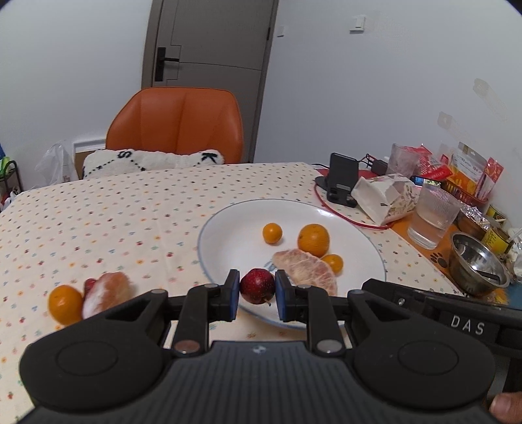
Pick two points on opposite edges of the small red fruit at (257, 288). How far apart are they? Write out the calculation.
True size ≈ 2.3 cm
Edges: (257, 267), (257, 304)
Size in the image = 304 − 267 = 37 px
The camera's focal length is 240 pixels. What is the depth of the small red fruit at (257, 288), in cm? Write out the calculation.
Distance = focal length × true size / size in the image = 240 × 2.3 / 37 = 14.9 cm
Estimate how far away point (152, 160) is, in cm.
68.0
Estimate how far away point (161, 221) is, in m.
0.33
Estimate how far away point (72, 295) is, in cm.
16.1
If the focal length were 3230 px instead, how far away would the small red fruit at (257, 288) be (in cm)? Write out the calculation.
Distance = focal length × true size / size in the image = 3230 × 2.3 / 37 = 200.8 cm
